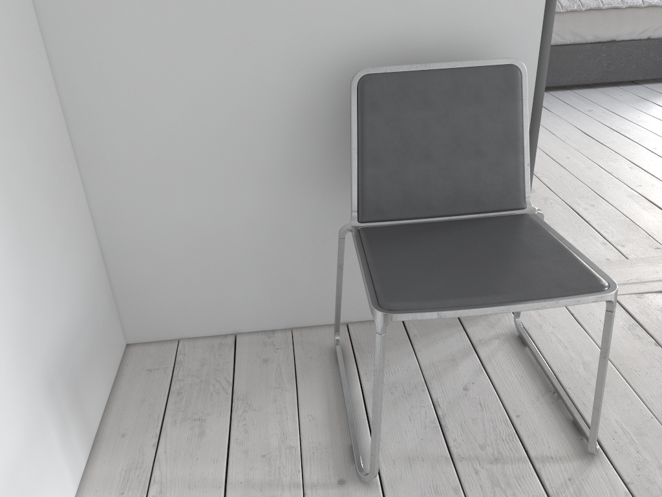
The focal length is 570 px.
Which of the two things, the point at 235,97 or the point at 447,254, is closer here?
the point at 447,254

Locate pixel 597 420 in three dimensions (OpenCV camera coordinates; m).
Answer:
(0.57, 0.37, 1.23)

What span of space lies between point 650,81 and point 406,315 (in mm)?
4040

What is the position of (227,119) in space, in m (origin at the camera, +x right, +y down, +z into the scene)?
(-0.26, -0.32, 1.46)

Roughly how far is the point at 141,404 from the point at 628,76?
3983 millimetres

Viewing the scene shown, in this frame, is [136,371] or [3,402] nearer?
[3,402]

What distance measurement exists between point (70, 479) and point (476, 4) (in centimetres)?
144

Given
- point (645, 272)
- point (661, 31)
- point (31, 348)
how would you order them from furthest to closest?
point (661, 31) > point (645, 272) > point (31, 348)

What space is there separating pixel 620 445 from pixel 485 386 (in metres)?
0.34

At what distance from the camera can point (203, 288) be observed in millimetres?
1687

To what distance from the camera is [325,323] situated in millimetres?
1794

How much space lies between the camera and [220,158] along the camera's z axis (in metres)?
1.50

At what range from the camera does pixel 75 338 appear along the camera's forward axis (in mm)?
1364

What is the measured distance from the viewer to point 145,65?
137 centimetres

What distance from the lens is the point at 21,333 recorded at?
3.60 feet

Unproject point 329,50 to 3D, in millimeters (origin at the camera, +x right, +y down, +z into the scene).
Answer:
(-4, -479, 1399)

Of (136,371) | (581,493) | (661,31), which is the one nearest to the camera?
(581,493)

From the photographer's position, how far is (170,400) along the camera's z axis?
153 cm

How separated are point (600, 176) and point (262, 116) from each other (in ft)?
6.30

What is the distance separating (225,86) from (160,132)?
0.68 feet

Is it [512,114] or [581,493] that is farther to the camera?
[512,114]

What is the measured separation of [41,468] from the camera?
1.13 metres

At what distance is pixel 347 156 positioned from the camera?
154cm
